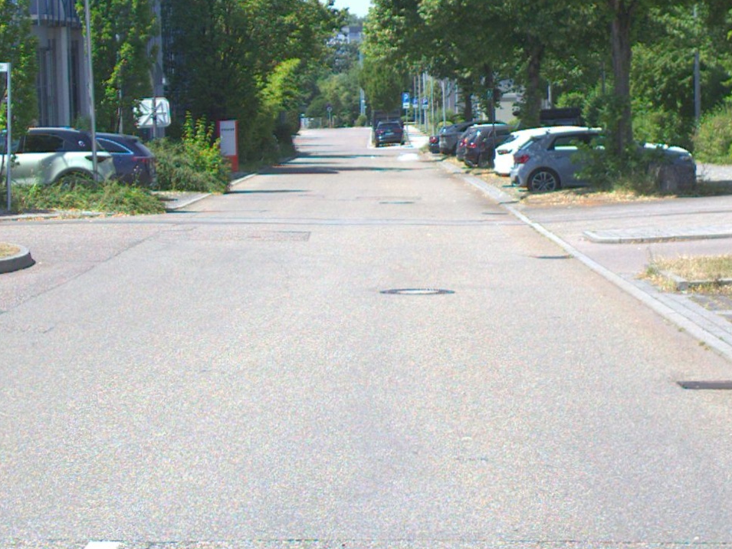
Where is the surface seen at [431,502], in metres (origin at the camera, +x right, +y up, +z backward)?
(0.29, -1.01, -11.73)

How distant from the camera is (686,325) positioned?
886 inches

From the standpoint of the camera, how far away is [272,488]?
12172 millimetres

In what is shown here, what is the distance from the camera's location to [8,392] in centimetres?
1682

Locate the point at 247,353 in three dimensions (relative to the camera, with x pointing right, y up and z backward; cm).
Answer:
(-89, -59, -1979)

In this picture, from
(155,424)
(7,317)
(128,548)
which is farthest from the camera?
(7,317)

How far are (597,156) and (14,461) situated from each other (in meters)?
41.9

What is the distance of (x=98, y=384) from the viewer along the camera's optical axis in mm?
17374

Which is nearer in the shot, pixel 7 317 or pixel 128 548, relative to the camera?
pixel 128 548

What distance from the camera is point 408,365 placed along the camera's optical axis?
1869 centimetres

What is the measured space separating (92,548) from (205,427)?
440cm

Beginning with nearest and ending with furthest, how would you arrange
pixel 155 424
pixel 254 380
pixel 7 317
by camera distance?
pixel 155 424
pixel 254 380
pixel 7 317

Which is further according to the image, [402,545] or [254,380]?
[254,380]

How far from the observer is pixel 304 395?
55.1 ft

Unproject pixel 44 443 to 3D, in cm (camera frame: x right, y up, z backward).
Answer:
(-172, -89, -1399)

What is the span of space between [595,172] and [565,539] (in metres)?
46.5

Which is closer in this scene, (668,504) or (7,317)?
(668,504)

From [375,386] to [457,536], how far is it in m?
6.59

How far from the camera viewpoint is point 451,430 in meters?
14.7

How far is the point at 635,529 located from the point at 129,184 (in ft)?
129

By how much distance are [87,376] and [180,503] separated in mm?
6317

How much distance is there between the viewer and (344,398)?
16394mm

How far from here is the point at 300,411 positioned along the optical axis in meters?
15.7
